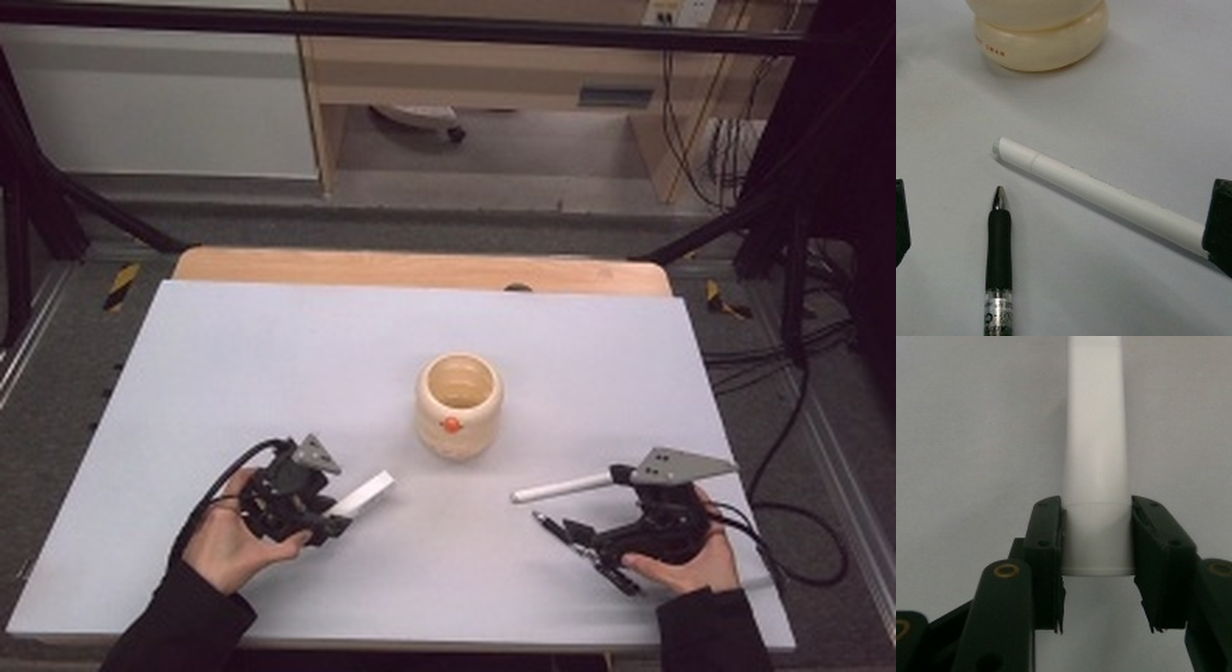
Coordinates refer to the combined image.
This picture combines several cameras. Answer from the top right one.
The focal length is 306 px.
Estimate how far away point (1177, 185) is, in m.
0.157
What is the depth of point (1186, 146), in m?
0.170
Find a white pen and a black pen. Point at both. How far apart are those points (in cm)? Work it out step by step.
White pen: at (1095, 192), depth ~ 15.1 cm
Black pen: at (1000, 242), depth ~ 14.1 cm
Offset across the image ~ 5.1 cm
Depth offset = 15.1 - 14.1 = 1.0 cm
Straight-line distance = sqrt(offset across the image**2 + depth offset**2) = sqrt(5.1**2 + 1.0**2) = 5.2 cm
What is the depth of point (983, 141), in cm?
19.2
